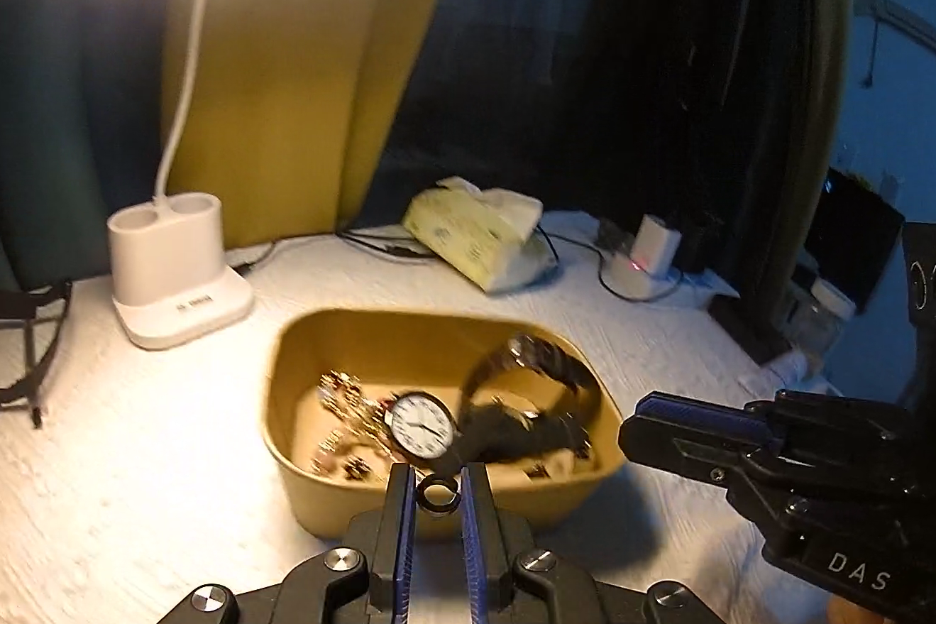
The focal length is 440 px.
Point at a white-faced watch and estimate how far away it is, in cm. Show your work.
Location: (419, 426)
Edge pixels: (411, 392), (428, 460)
Size in the image = √((428 - 411)² + (460 - 392)²) = 70 px
True size ≈ 3.7 cm
Depth = focal length × true size / size in the image = 440 × 3.7 / 70 = 23.3 cm
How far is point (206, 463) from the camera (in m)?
0.194
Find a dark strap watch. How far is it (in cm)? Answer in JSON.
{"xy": [534, 422], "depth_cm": 20.3}
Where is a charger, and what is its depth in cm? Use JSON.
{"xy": [648, 255], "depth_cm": 43.9}
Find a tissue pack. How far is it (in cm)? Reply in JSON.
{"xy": [477, 241], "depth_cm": 36.0}
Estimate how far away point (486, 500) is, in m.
0.102
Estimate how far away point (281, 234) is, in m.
0.393
